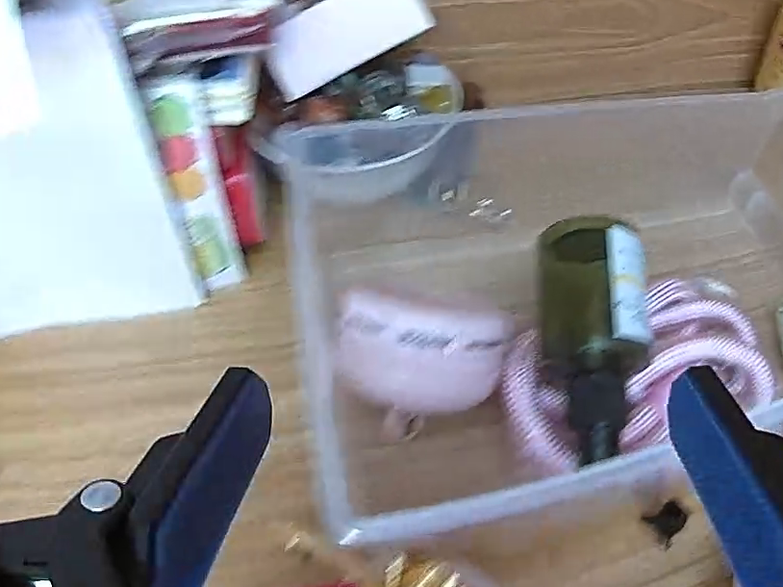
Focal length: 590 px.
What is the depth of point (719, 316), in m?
0.240
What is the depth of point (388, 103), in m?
0.269
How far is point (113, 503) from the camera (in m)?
0.064
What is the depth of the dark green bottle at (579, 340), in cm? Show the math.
True size ≈ 3.8 cm
Opposite edges: (541, 344), (650, 335)
Apparent size = √((650 − 541)² + (344 − 335)²) = 109 px
Depth = focal length × true size / apparent size = 590 × 3.8 / 109 = 20.6 cm
